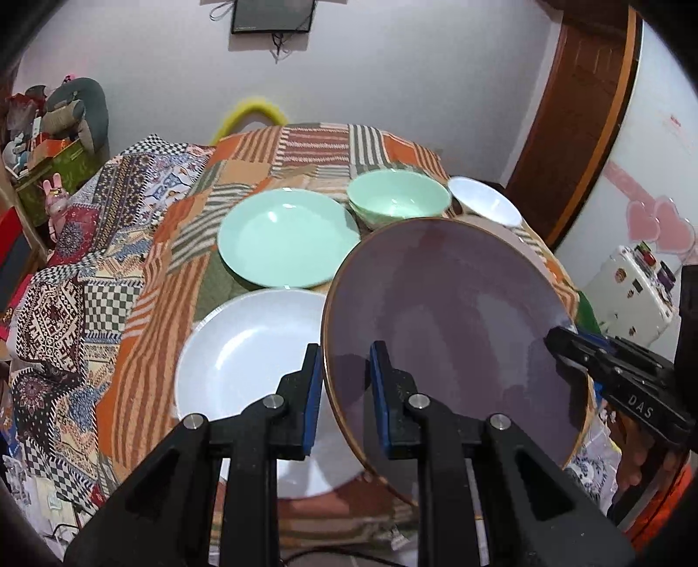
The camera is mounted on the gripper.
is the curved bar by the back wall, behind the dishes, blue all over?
No, it's yellow
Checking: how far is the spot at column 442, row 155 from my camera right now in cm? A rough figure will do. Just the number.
175
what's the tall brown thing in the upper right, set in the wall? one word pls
Door
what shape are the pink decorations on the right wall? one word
Hearts
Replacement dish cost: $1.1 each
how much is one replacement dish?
$1.1 each
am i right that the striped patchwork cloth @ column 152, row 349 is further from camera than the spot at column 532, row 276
yes
